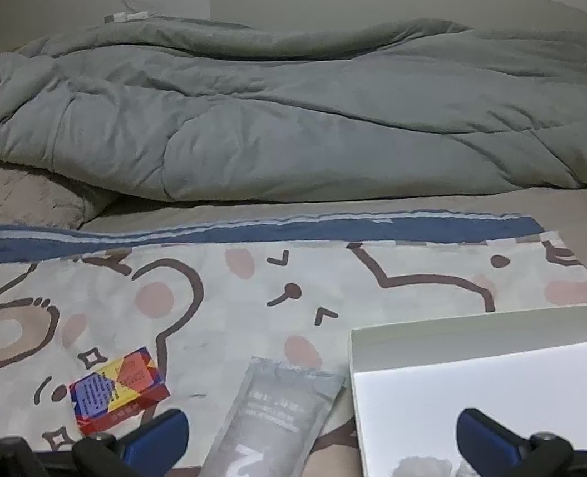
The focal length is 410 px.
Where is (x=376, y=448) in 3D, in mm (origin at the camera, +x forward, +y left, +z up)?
(281, -62, -158)

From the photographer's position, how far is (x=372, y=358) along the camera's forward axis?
0.338 metres

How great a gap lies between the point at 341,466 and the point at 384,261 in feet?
0.784

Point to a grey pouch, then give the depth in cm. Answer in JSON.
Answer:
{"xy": [270, 436], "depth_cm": 27.4}

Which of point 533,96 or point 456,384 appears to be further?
point 533,96

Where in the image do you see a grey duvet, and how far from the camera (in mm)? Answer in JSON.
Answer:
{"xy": [345, 108], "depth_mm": 654}

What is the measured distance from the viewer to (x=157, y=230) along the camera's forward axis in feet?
1.972

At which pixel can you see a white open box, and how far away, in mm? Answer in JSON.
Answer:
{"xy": [479, 330], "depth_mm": 332}

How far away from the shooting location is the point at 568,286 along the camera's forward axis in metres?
0.402

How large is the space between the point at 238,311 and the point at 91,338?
0.167m

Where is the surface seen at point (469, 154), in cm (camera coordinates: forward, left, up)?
(63.5, -28.6, 14.8)

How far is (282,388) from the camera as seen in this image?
0.314 metres

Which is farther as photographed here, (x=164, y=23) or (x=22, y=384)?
(x=164, y=23)

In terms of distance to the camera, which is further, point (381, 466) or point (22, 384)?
point (22, 384)

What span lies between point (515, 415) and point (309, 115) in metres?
0.532

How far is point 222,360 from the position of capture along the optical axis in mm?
367

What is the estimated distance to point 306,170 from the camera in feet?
2.058

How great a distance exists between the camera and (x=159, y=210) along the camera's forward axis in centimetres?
66.9

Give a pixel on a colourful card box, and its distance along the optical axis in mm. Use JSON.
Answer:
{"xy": [118, 390], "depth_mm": 329}

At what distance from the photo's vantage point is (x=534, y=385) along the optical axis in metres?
0.308

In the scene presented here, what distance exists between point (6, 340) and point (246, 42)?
72.6 cm
